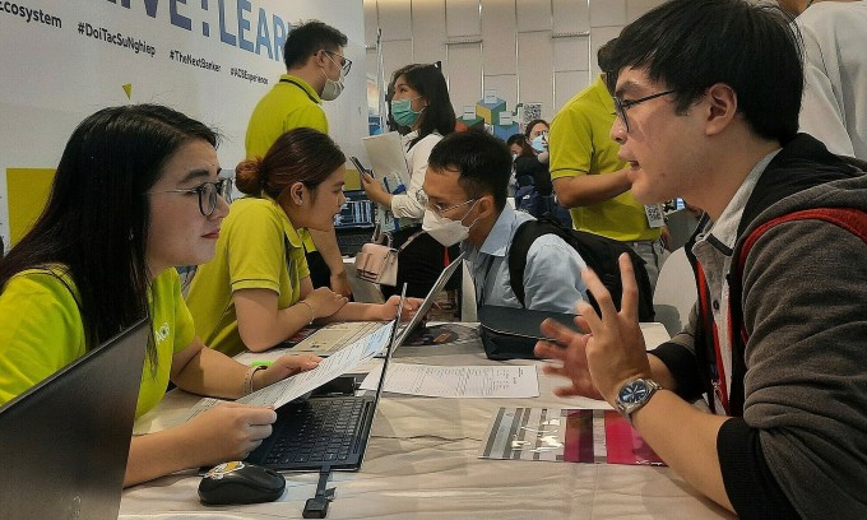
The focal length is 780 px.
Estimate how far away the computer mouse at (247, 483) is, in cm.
102.9
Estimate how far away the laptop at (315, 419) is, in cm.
128.3
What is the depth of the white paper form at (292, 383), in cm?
129.6
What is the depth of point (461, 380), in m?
1.642
